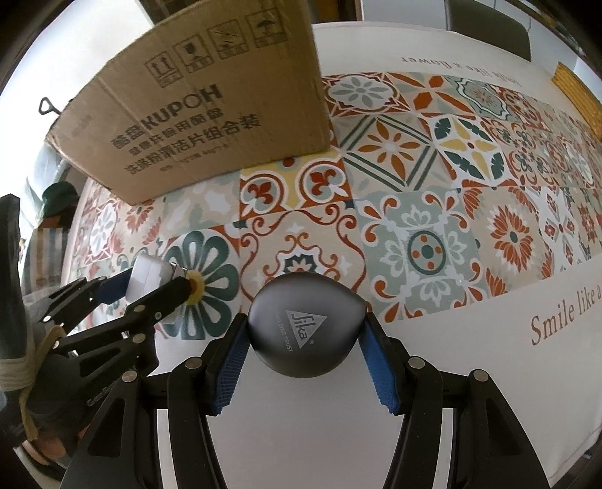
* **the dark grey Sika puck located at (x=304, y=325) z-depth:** 10cm
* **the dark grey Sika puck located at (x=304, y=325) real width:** 5cm
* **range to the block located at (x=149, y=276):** 13cm
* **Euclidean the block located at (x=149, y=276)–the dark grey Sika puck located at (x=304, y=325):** 11cm
